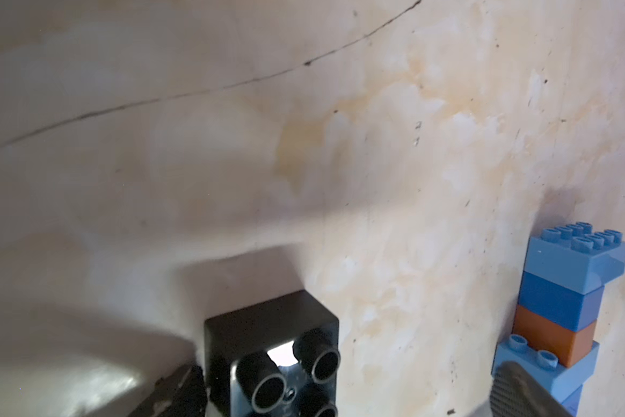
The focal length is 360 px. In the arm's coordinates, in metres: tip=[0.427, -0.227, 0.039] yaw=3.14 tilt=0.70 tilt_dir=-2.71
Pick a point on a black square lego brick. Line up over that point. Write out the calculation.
Black square lego brick: at (269, 386)
Going straight down, the gripper lands at: (335, 378)
Error right in the image ≈ -0.018 m
Error up in the image ≈ 0.005 m (measured in the arm's xy plane; from this camera angle, the point appears below the landing spot)
Image right, in the arm's axes = (cos(yaw), sin(yaw)) = (cos(3.14), sin(3.14)) = (-1.000, 0.002)
Image up, in the arm's axes = (-sin(yaw), cos(yaw)) = (-0.002, -1.000)
Move = error right × image right + error up × image up = -0.018 × (-1.000, 0.002) + 0.005 × (-0.002, -1.000) = (0.018, -0.005) m
Goal = tip + move = (0.427, -0.227) + (0.018, -0.005) = (0.445, -0.232) m
Length of the move = √(0.018² + (-0.005)²) = 0.019 m
Lined up to begin with (within 0.02 m)? 0.019 < 0.02, so yes
